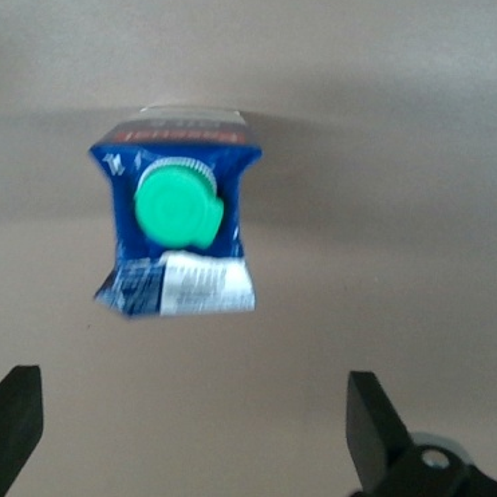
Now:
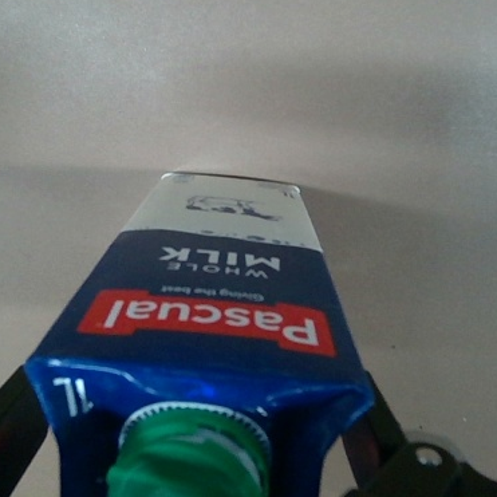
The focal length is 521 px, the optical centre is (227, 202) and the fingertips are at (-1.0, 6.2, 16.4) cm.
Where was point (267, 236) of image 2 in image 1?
[212, 119]
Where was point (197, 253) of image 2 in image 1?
[170, 123]
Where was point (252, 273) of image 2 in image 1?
[203, 127]
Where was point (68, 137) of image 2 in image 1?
[68, 86]
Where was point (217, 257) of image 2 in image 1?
[182, 123]
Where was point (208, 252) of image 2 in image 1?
[176, 122]
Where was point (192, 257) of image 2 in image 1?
[167, 124]
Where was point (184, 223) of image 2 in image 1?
[160, 119]
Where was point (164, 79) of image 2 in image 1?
[136, 39]
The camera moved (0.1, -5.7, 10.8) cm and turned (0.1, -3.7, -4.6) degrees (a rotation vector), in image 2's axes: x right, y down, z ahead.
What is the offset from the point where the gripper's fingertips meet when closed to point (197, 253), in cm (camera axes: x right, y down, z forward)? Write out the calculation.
Match in image 1: (170, 123)
Lens distortion: small
Corrected for the turn = (170, 123) rotated by (-0.1, 3.7, 4.6) degrees = (210, 121)
Parallax in y = 121 - 253 = -132 px
Pixels from centre = 121 - 202 = -81 px
Depth = (focal length × move down - pixels from centre × move ahead) / parallax = (521 × (-5.7) - (-81) × 10.8) / (-132) = (-2969.7 - (-874.8)) / (-132) = -2094.9 / (-132) = 15.9 cm
Right of the camera = (x - centre x) × depth / focal length = (197 - 227) × 15.9 / 521 = -0.9 cm
Down from the camera = (y - centre y) × depth / focal length = (253 - 202) × 15.9 / 521 = 1.6 cm
From the fingertips = (right, down, depth) - fingertips = (-0.9, 1.6, 15.9) - (-1.0, 6.2, 16.4) = (0.1, -4.6, -0.5) cm
Between the fingers? no
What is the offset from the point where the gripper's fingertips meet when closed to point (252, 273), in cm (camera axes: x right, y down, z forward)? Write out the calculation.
Match in image 1: (203, 127)
Lens distortion: small
Corrected for the turn = (203, 127) rotated by (-0.1, 3.7, 4.6) degrees = (243, 128)
Parallax in y = 128 - 273 = -145 px
Pixels from centre = 128 - 202 = -74 px
Depth = (focal length × move down - pixels from centre × move ahead) / parallax = (521 × (-5.7) - (-74) × 10.8) / (-145) = (-2969.7 - (-799.2)) / (-145) = -2170.5 / (-145) = 15.0 cm
Right of the camera = (x - centre x) × depth / focal length = (252 - 227) × 15.0 / 521 = 0.7 cm
Down from the camera = (y - centre y) × depth / focal length = (273 - 202) × 15.0 / 521 = 2.0 cm
From the fingertips = (right, down, depth) - fingertips = (0.7, 2.0, 15.0) - (-1.0, 6.2, 16.4) = (1.7, -4.2, -1.4) cm
Between the fingers? no
